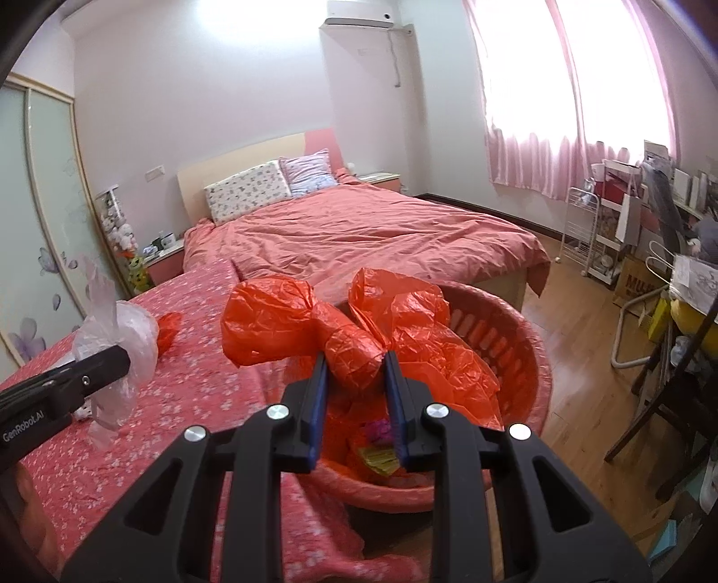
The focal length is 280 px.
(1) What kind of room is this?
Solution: It is a bedroom with a wooden floor.
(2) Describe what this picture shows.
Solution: A black gripper holds a crumpled orange-red plastic bag over a round reddish basket in a bedroom, with a second gripper at the left holding a translucent whitish bag.
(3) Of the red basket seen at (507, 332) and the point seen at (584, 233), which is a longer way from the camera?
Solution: point seen at (584, 233)
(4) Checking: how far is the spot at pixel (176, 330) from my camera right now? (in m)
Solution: 0.29
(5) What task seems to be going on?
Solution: Putting plastic bags into a basket
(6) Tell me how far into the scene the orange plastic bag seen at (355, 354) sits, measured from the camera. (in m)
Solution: 0.11
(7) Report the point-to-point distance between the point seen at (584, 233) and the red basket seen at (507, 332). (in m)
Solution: 2.11
